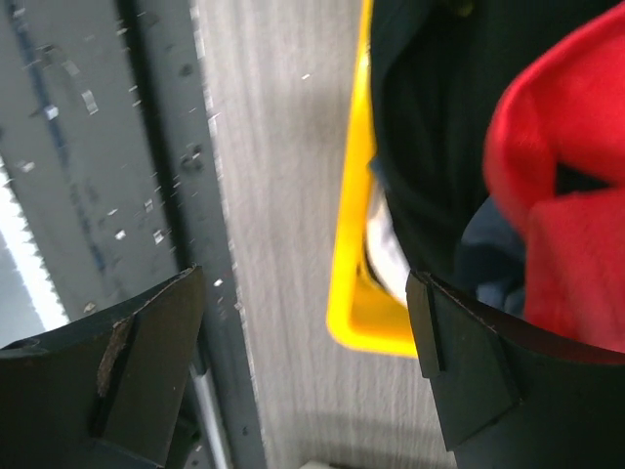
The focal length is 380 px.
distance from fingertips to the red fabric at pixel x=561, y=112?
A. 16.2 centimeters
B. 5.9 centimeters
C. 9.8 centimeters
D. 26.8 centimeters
C
